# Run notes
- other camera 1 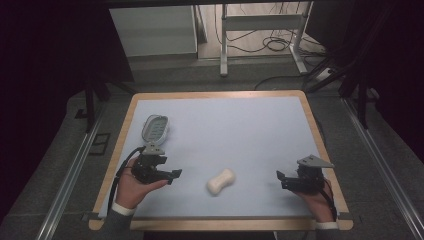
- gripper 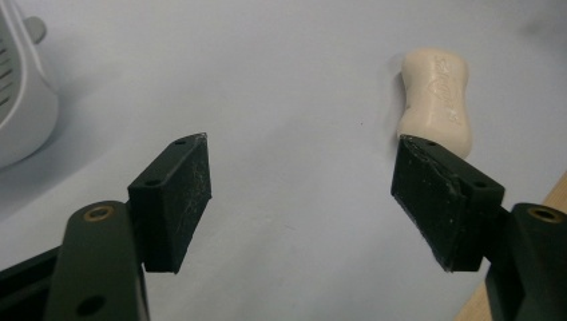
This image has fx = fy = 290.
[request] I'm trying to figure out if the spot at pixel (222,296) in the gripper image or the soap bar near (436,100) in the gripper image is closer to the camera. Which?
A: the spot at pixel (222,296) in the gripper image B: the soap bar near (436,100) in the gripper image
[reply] A
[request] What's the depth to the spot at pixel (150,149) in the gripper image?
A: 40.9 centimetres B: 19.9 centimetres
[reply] B
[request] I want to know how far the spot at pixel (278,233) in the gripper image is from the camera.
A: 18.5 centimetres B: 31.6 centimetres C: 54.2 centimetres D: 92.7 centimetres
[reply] A
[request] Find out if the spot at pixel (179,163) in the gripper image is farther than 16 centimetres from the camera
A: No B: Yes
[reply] A
